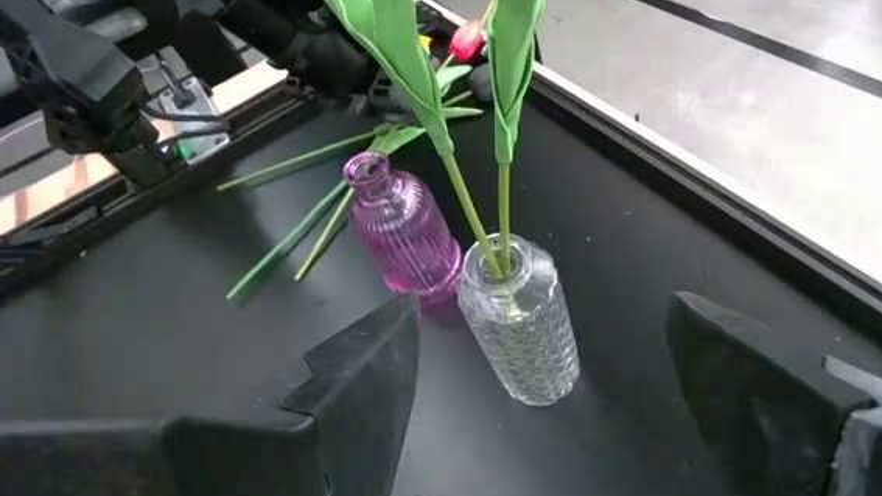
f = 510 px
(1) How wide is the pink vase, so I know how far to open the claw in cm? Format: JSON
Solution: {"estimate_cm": 5.6}
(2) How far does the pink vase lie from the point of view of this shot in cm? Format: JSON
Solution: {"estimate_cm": 34.0}
